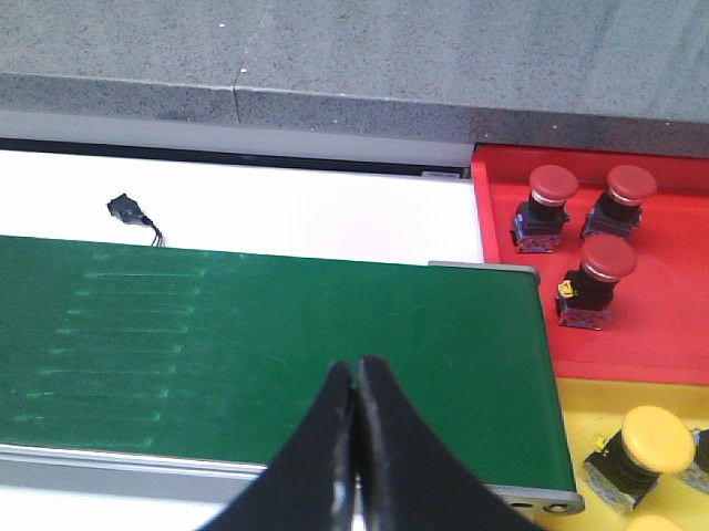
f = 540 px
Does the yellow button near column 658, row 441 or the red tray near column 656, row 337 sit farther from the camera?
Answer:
the red tray
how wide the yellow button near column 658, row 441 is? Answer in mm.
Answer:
38 millimetres
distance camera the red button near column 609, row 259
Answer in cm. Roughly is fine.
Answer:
39 centimetres
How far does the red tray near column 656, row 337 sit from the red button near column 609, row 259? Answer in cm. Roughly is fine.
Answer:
10 centimetres
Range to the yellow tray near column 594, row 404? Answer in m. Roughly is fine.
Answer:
0.39 metres
